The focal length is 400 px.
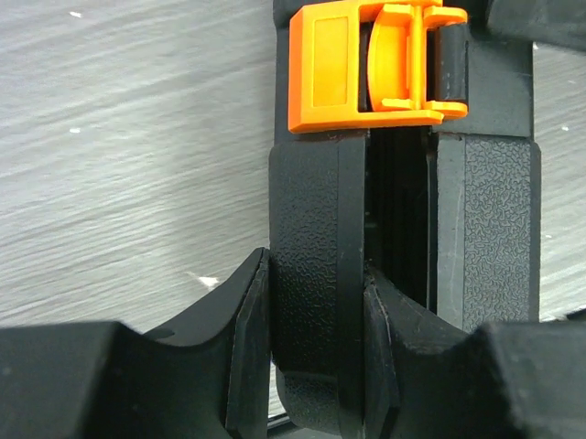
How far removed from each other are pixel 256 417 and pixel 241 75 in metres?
0.215

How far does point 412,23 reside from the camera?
0.108 metres

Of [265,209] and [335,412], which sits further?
[265,209]

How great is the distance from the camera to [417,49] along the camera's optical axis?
107mm

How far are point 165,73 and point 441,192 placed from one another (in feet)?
0.694

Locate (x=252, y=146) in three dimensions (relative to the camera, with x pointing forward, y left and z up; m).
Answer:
(0.262, 0.026, 0.047)

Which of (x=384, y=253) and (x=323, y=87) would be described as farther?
(x=384, y=253)

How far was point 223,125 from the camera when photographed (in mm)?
261

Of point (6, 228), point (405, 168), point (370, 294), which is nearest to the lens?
point (370, 294)

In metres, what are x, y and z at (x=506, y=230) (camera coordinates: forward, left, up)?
(0.114, -0.065, -0.003)

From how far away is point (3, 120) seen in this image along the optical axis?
25.9 centimetres

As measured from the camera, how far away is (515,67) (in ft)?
0.379

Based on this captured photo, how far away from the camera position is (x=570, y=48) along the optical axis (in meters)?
0.103

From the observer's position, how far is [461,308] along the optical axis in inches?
4.43

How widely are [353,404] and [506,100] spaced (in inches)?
4.10

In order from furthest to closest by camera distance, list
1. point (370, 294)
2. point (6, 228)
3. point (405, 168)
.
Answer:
point (6, 228)
point (405, 168)
point (370, 294)

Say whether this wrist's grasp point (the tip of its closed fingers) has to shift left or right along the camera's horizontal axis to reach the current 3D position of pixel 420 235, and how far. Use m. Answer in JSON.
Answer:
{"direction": "right", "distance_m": 0.030}

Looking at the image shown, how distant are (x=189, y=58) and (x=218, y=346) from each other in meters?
0.235

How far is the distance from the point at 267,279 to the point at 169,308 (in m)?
0.161

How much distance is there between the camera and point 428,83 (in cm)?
11.2

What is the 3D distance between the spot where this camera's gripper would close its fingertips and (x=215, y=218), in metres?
0.129

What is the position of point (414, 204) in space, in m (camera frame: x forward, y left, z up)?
(0.125, -0.039, 0.005)

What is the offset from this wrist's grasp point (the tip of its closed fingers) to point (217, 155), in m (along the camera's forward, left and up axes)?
(0.112, 0.058, 0.061)

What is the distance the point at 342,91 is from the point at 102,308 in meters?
0.223

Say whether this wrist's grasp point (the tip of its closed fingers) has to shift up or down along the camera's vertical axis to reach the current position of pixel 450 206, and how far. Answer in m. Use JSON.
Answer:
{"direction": "up", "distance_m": 0.023}

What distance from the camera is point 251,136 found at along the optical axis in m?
0.261

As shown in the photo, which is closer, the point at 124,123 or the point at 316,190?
the point at 316,190
